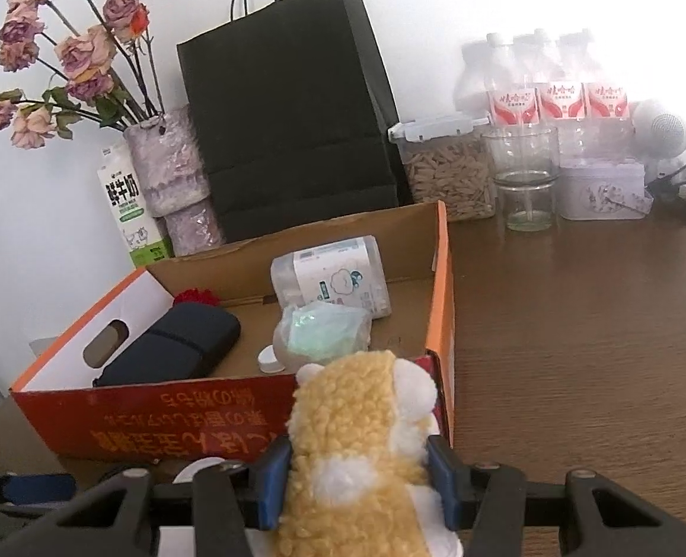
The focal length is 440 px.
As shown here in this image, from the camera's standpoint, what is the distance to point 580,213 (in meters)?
0.439

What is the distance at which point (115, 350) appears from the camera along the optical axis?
0.378m

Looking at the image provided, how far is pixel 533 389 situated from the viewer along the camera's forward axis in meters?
0.236

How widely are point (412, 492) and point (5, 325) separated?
61.57 inches

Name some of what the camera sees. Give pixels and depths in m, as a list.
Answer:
- black paper bag (288, 115): 0.519 m
- red cardboard box (193, 418): 0.219 m

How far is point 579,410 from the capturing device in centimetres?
21.0

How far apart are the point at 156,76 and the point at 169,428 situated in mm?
553

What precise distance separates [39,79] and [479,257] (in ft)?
3.051

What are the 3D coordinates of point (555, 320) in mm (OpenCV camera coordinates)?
(152, 27, 291)

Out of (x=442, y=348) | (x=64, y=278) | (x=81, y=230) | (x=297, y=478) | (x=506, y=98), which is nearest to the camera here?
(x=297, y=478)

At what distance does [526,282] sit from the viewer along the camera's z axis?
0.349m

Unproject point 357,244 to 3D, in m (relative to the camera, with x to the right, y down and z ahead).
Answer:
(0.011, -0.026, 0.334)

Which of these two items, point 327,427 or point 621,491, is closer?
point 621,491

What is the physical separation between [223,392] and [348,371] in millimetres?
92

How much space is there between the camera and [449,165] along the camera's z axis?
49.1 cm

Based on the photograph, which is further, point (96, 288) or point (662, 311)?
point (96, 288)

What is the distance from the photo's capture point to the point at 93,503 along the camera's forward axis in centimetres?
6.8

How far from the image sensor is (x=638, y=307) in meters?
0.276
